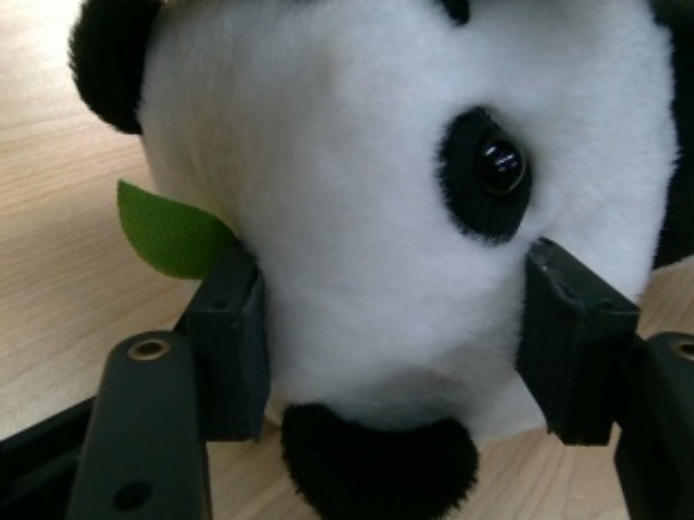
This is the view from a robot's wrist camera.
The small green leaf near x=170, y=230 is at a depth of 4 inches.
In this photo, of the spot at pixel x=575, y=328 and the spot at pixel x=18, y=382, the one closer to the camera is the spot at pixel x=575, y=328.
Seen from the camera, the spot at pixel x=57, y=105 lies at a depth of 7 inches.
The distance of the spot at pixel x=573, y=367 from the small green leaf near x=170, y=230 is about 3 inches.
